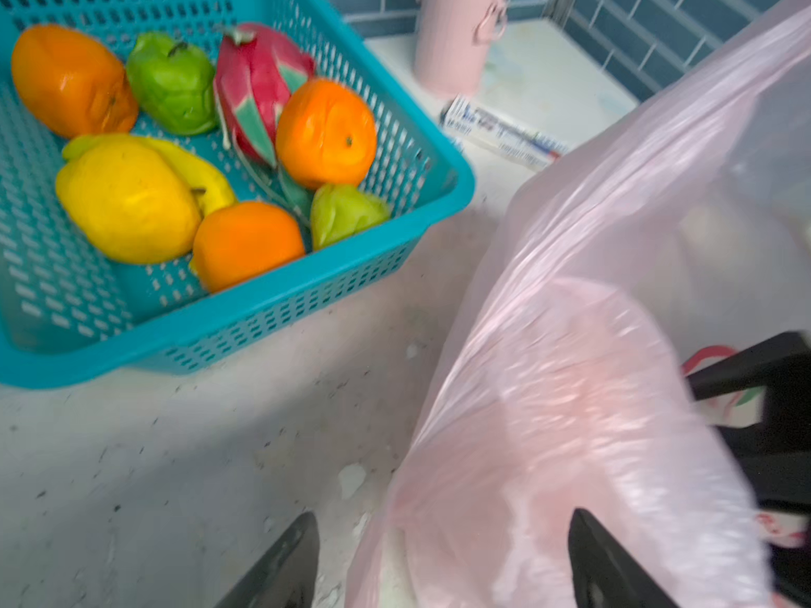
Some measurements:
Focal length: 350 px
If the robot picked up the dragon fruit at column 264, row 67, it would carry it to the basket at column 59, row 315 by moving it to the left in the frame.
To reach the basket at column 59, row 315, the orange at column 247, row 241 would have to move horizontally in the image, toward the left.
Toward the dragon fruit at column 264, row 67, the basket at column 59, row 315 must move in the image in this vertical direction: up.
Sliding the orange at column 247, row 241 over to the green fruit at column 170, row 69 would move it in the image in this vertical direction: up.
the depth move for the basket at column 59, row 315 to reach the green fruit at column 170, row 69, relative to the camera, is farther
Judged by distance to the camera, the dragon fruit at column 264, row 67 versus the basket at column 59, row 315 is farther.
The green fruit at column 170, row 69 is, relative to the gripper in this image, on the left.
